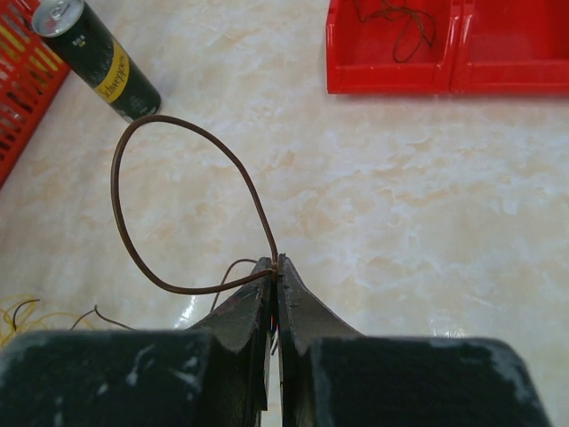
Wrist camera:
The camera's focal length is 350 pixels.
Which sits further from the lens, the surface at column 469, row 291 or the surface at column 162, row 171?
The surface at column 162, row 171.
How far is the surface at column 162, row 171 to the surface at column 178, row 303?
16.2 centimetres.
From the viewpoint of this shot, is the surface at column 28, row 226 under 20 centimetres away?
No.
Determine whether the surface at column 164, row 326 is positioned at a distance of less than 45 centimetres from the camera.
Yes.
what is distance of the surface at column 354, row 117 to the camera
38.4 centimetres.
What's the camera's distance to the surface at column 355, row 58?
39.8 centimetres.
